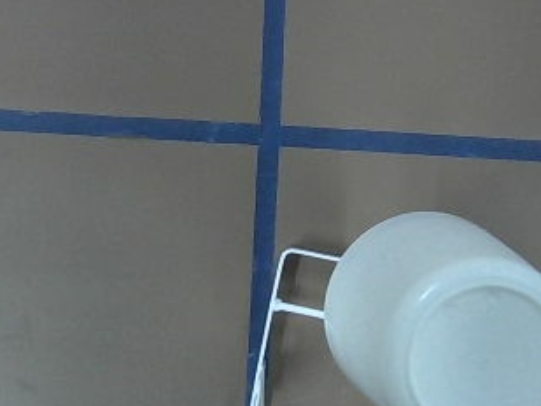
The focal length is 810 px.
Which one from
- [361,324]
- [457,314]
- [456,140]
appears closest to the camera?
[457,314]

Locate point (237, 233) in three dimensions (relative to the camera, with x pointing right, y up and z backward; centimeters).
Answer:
(-1.6, -1.4, -38.1)

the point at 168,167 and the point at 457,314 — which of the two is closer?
the point at 457,314

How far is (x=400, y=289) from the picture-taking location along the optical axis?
228 mm

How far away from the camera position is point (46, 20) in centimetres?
38.1

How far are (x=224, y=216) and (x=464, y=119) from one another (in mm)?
120

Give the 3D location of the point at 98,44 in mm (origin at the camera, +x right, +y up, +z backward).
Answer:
(-79, 73, -381)

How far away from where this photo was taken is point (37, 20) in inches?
15.01

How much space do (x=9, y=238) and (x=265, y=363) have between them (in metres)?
0.132

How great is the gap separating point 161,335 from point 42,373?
59 mm

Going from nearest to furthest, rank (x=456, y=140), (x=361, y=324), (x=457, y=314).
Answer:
(x=457, y=314)
(x=361, y=324)
(x=456, y=140)

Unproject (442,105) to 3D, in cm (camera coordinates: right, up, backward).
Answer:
(8.0, 4.5, -38.0)

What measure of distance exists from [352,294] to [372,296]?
25 millimetres

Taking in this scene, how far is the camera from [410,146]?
1.247 feet

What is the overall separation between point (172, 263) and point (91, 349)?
5.5 cm

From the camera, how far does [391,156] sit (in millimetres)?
380

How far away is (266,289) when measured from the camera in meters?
0.381

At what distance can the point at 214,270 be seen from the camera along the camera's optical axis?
0.381 m

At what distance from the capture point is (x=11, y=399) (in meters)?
0.382

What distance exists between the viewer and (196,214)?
1.251 feet

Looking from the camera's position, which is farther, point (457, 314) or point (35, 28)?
point (35, 28)

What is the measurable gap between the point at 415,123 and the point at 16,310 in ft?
0.675
